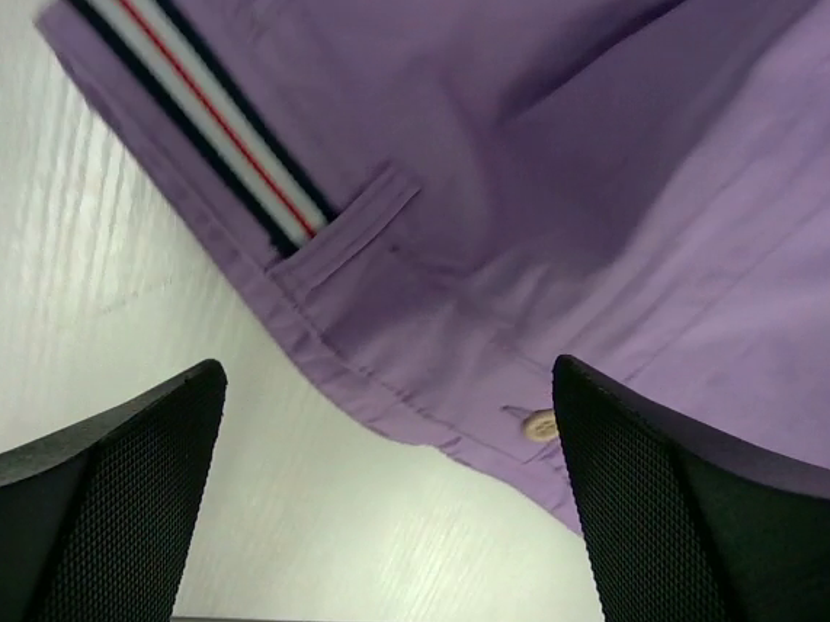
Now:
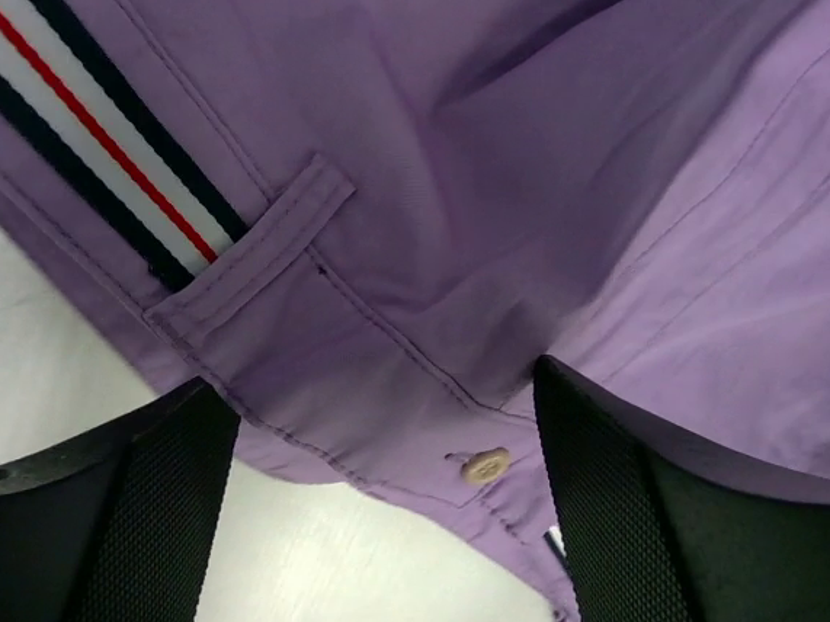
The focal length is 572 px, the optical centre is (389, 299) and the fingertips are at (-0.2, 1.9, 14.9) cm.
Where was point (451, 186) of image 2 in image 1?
[500, 183]
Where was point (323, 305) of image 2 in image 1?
[393, 275]
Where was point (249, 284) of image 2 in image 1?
[337, 256]
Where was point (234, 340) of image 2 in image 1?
[328, 298]
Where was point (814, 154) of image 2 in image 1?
out of view
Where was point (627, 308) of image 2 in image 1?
[666, 286]
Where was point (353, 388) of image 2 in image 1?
[417, 338]
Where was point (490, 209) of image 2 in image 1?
[533, 201]
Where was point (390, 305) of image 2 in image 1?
[446, 274]
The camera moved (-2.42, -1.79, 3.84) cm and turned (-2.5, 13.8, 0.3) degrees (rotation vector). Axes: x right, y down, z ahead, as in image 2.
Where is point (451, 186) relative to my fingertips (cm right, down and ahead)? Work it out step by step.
In image 1: (500, 183)
Lens distortion: small
Corrected for the turn = (500, 183) rotated by (2.5, -13.8, -0.3) degrees = (361, 159)
Parallax in x = 361 - 451 = -90 px
Pixels from centre = 361 - 389 = -28 px
Depth = (focal length * move right - pixels from centre * move ahead) / parallax = (572 * (-2.42) - (-28) * 3.84) / (-90) = (-1384.24 - (-107.52)) / (-90) = -1276.72 / (-90) = 14.2 cm
Right of the camera = (x - centre x) * depth / focal length = (451 - 389) * 14.2 / 572 = 1.5 cm
Down from the camera = (y - centre y) * depth / focal length = (186 - 299) * 14.2 / 572 = -2.8 cm
From the fingertips = (right, down, depth) - fingertips = (1.5, -2.8, 14.2) - (-0.2, 1.9, 14.9) = (1.7, -4.7, -0.7) cm
Between the fingers? no
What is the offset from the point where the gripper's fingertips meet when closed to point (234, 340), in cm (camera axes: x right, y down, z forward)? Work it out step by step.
In image 1: (328, 298)
Lens distortion: small
Corrected for the turn = (328, 298) rotated by (2.5, -13.8, -0.3) degrees = (182, 273)
Parallax in y = 273 - 340 = -67 px
Pixels from centre = 273 - 299 = -26 px
Depth = (focal length * move down - pixels from centre * move ahead) / parallax = (572 * (-1.79) - (-26) * 3.84) / (-67) = (-1023.88 - (-99.84)) / (-67) = -924.04 / (-67) = 13.8 cm
Right of the camera = (x - centre x) * depth / focal length = (234 - 389) * 13.8 / 572 = -3.7 cm
Down from the camera = (y - centre y) * depth / focal length = (340 - 299) * 13.8 / 572 = 1.0 cm
From the fingertips = (right, down, depth) - fingertips = (-3.7, 1.0, 13.8) - (-0.2, 1.9, 14.9) = (-3.5, -0.9, -1.1) cm
Between the fingers? maybe
